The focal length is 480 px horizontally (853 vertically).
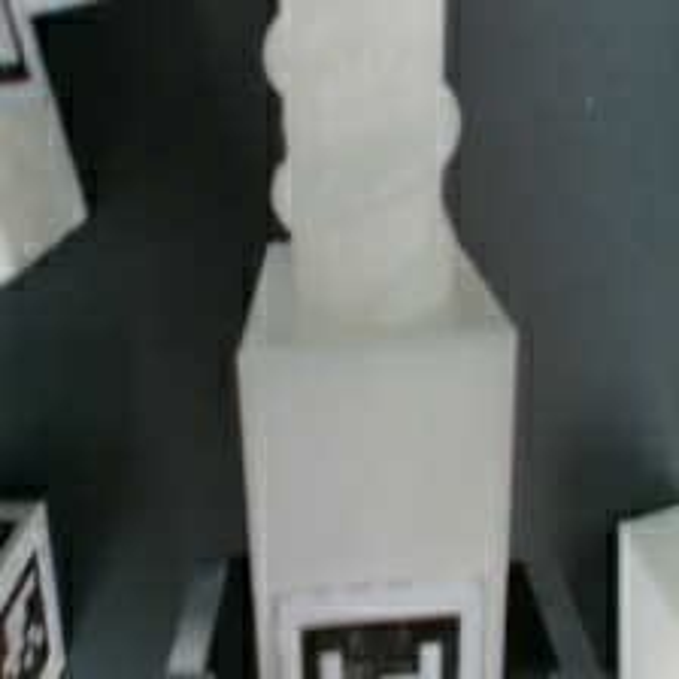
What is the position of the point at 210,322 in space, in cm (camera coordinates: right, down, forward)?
(-3.5, -0.2, 12.4)

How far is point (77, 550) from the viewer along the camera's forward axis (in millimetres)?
135

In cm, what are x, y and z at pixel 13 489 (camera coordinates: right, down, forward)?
(-9.0, 2.4, 13.1)

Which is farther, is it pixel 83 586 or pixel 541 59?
pixel 83 586

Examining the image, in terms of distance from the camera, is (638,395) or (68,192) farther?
(638,395)

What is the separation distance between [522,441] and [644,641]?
0.157 ft

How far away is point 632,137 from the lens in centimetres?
12.0

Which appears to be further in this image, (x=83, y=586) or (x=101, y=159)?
(x=83, y=586)

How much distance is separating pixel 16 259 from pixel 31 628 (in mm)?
62

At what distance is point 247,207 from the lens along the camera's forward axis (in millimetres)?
119

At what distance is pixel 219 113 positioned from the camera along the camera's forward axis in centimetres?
11.5

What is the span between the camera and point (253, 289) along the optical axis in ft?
0.40

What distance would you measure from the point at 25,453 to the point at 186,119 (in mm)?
68

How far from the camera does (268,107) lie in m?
0.12

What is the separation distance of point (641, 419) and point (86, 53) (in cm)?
15.3

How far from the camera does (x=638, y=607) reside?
0.447ft

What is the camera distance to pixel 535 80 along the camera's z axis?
11.6cm
